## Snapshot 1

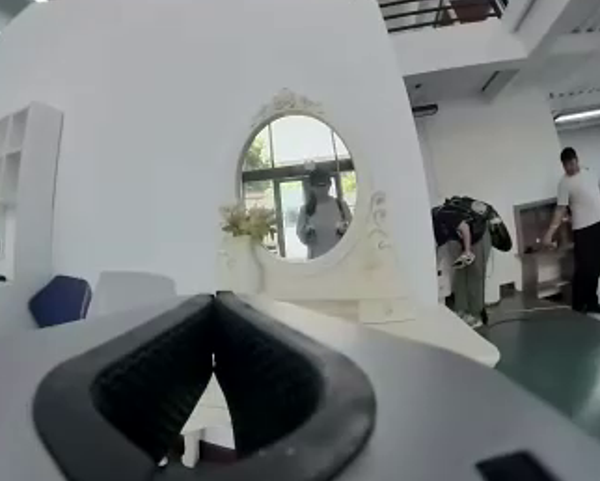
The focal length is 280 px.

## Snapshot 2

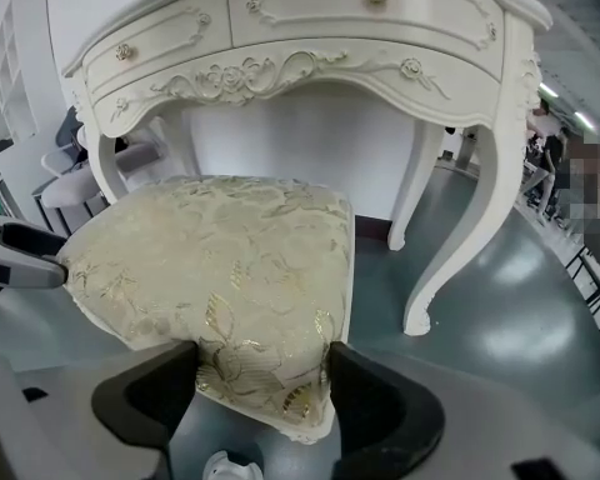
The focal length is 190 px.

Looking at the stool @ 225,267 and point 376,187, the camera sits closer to the stool @ 225,267.
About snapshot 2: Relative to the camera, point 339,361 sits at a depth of 7.4 cm.
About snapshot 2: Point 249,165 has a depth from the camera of 74.6 cm.
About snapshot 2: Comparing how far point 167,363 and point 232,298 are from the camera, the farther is point 232,298.
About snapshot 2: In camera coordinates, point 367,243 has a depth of 83.3 cm.
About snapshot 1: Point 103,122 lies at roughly 117.9 cm from the camera.
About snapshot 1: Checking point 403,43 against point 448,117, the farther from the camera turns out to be point 448,117.
